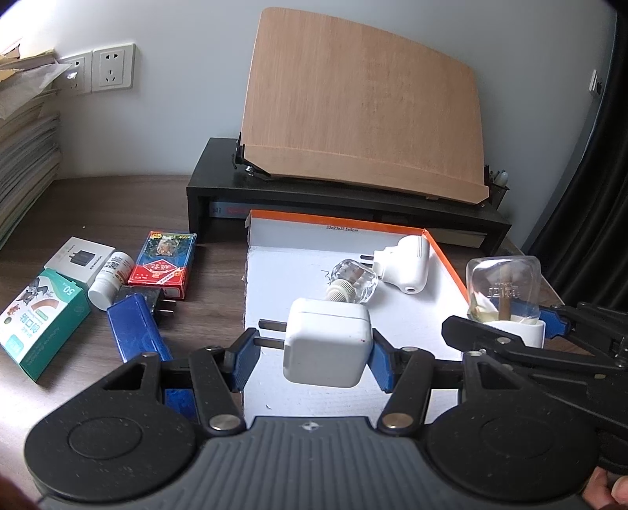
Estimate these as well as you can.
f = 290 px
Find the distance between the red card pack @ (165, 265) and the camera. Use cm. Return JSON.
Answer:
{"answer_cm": 27.4}
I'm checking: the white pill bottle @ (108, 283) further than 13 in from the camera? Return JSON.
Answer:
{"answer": false}
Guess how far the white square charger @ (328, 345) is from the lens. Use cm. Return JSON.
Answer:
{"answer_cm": 12.5}
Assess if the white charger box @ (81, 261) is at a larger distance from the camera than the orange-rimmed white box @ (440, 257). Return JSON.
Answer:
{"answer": false}
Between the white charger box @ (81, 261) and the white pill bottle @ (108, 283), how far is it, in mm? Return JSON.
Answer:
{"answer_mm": 58}
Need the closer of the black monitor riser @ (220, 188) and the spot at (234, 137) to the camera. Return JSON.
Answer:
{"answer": "black monitor riser @ (220, 188)"}
